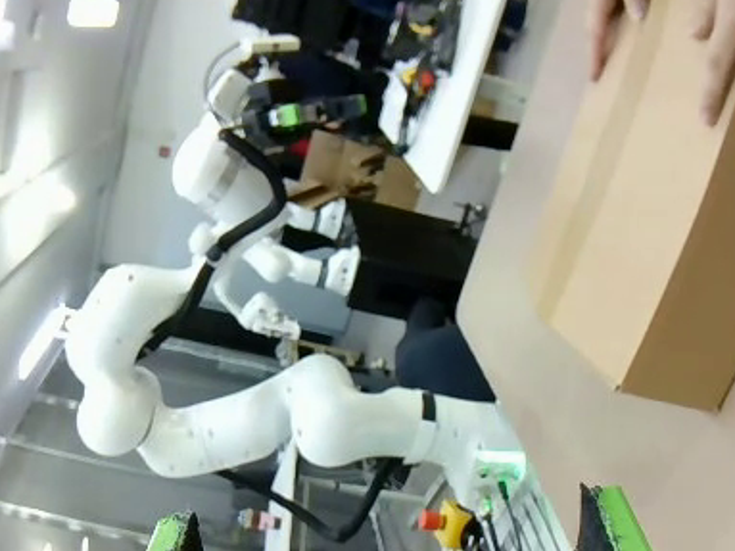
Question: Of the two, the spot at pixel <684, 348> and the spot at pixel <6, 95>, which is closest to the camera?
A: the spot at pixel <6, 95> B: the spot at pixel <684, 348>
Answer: B: the spot at pixel <684, 348>

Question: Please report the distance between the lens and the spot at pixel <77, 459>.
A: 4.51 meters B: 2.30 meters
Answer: A: 4.51 meters

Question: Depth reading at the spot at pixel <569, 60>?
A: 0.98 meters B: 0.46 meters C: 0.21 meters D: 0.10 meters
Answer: A: 0.98 meters

